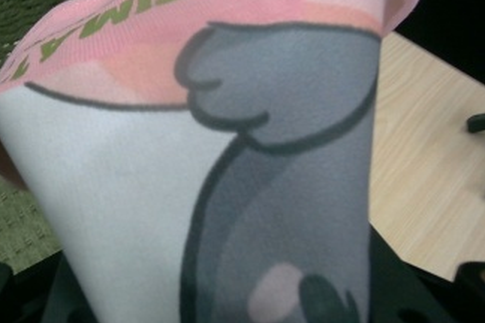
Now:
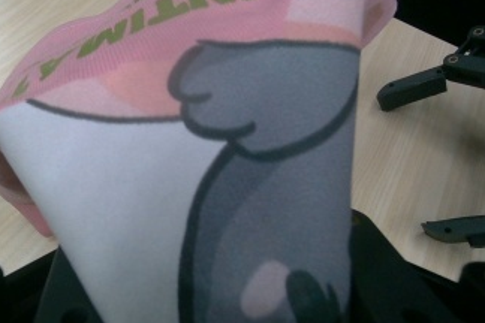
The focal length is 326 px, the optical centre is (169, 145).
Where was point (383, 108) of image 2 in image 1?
[468, 130]
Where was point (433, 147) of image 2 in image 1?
out of view
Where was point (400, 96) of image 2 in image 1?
[481, 123]
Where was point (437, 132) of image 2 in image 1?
out of view
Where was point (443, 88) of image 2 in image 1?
out of view
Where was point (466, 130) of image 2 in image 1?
out of view
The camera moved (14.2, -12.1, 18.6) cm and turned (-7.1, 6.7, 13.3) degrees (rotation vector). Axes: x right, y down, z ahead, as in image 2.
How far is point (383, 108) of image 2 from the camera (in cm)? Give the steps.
Match in image 1: (468, 130)
Lens distortion: small
With the camera's turn undone = (468, 130) rotated by (7.1, -6.7, -13.3) degrees = (396, 33)
Parallax in y = 33 - 108 = -75 px
Pixels from centre = 33 - 145 = -112 px
Depth = (focal length * move down - pixels from centre * move ahead) / parallax = (326 * (-12.1) - (-112) * 18.6) / (-75) = (-3944.6 - (-2083.2)) / (-75) = -1861.4 / (-75) = 24.8 cm
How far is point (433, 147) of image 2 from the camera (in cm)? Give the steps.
Match in image 1: out of view, so can't triangulate
Estimated depth ~ 23.6 cm
